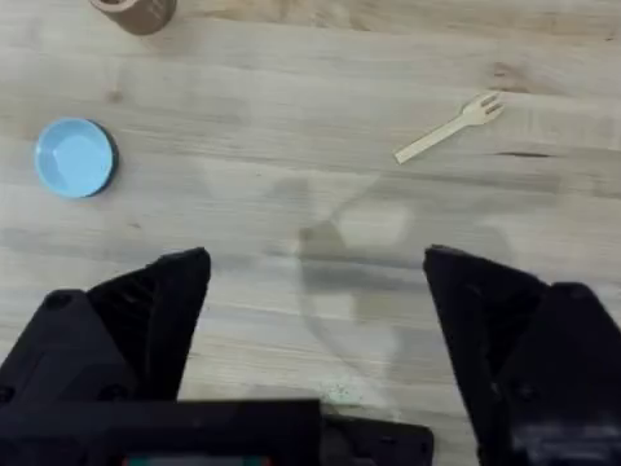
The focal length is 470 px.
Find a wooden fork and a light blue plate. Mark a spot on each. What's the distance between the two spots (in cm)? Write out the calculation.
Wooden fork: at (481, 110), depth: about 45.3 cm
Light blue plate: at (73, 150), depth: about 47.5 cm
Difference across the image: about 40.4 cm
Depth difference = 47.5 - 45.3 = 2.2 cm
Straight-line distance = sqrt(difference across the image^2 + depth difference^2) = sqrt(40.4^2 + 2.2^2) = 40.5 cm
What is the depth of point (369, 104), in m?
0.461
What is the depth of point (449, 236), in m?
0.464
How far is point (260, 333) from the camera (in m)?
0.480
